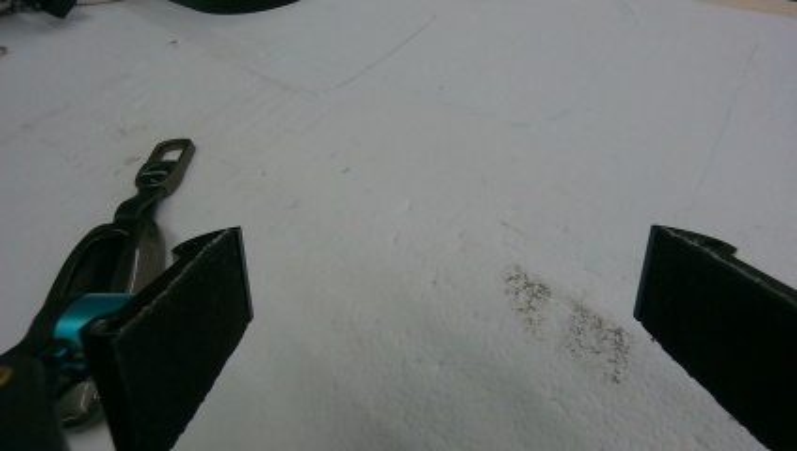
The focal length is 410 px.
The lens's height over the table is 144 mm.
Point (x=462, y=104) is 0 mm above the table.
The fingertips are 52 mm off the table.
